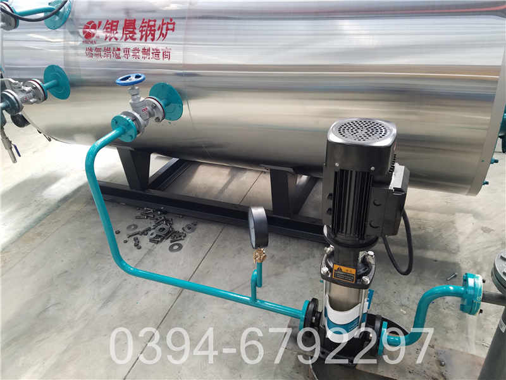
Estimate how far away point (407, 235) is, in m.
1.029
